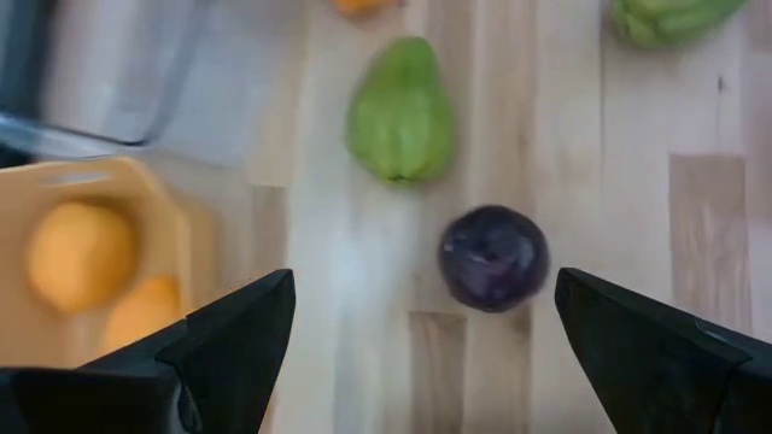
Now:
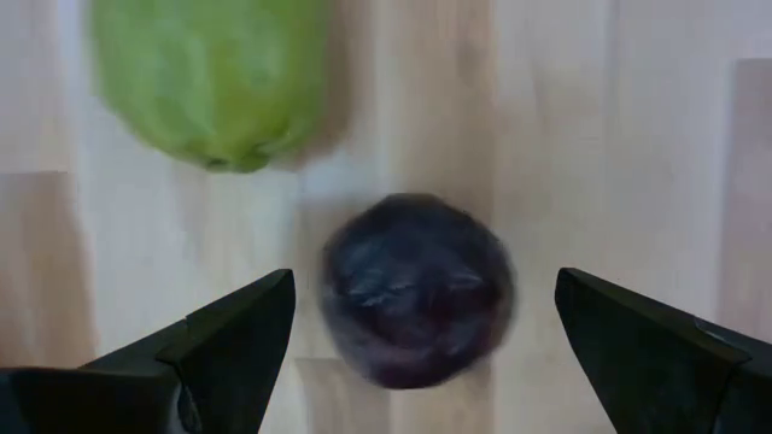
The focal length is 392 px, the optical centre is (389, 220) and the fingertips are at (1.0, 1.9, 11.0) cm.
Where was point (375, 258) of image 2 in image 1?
[470, 233]
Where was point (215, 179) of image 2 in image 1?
[374, 197]
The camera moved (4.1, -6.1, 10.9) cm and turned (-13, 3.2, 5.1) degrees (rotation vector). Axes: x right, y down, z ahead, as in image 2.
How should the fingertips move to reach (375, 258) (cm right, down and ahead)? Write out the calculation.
In image 1: (470, 233)
Lens distortion: small
With the camera's turn undone = (470, 233) rotated by (13, -3.2, -5.1) degrees = (446, 137)
Shift in y = 137 - 258 = -121 px
Pixels from centre = 137 - 220 = -83 px
Depth = (focal length × move down - pixels from centre × move ahead) / shift = (392 × (-6.1) - (-83) × 10.9) / (-121) = (-2391.2 - (-904.7)) / (-121) = -1486.5 / (-121) = 12.3 cm
Right of the camera = (x - centre x) × depth / focal length = (375 - 389) × 12.3 / 392 = -0.4 cm
Down from the camera = (y - centre y) × depth / focal length = (258 - 220) × 12.3 / 392 = 1.2 cm
From the fingertips = (right, down, depth) - fingertips = (-0.4, 1.2, 12.3) - (1.0, 1.9, 11.0) = (-1.4, -0.7, 1.3) cm
Would the fingertips close on that exact spot? maybe
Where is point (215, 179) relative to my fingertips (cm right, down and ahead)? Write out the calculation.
In image 1: (374, 197)
Lens distortion: small
With the camera's turn undone = (374, 197) rotated by (13, -3.2, -5.1) degrees = (345, 107)
Shift in x = 345 - 215 = 130 px
Pixels from centre = 345 - 389 = -44 px
Depth = (focal length × move right - pixels from centre × move ahead) / shift = (392 × 4.1 - (-44) × 10.9) / 130 = (1607.2 - (-479.6)) / 130 = 2086.8 / 130 = 16.1 cm
Right of the camera = (x - centre x) × depth / focal length = (215 - 389) × 16.1 / 392 = -7.1 cm
Down from the camera = (y - centre y) × depth / focal length = (179 - 220) × 16.1 / 392 = -1.7 cm
From the fingertips = (right, down, depth) - fingertips = (-7.1, -1.7, 16.1) - (1.0, 1.9, 11.0) = (-8.1, -3.6, 5.1) cm
Would the fingertips close on that exact spot? no
